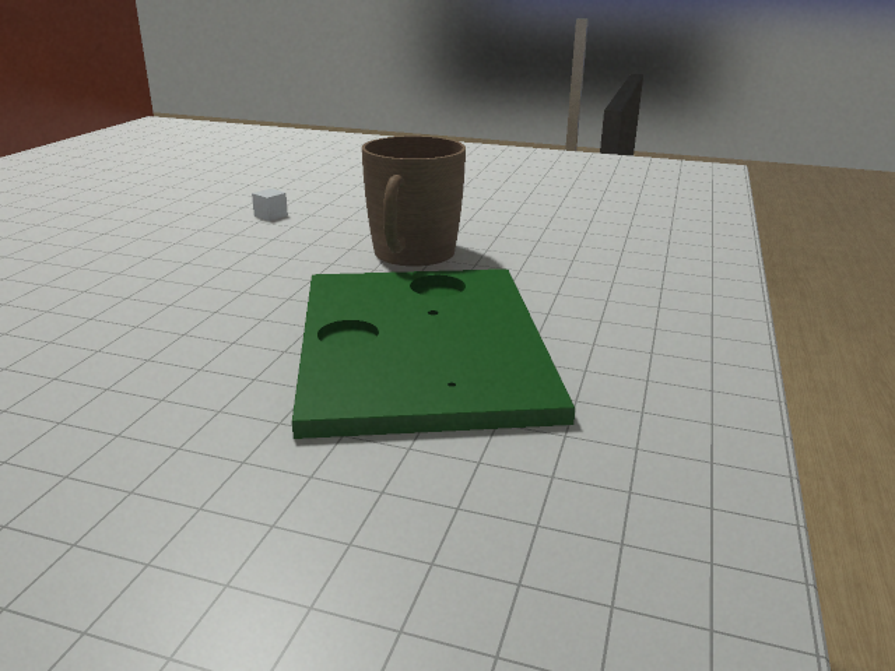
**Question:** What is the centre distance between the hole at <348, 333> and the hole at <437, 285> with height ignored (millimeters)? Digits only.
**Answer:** 102

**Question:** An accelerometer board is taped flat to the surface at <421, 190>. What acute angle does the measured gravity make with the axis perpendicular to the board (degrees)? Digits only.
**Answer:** 87

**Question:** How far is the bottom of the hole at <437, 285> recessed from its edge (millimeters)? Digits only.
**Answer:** 10

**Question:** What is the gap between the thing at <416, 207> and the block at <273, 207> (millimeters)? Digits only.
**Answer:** 125

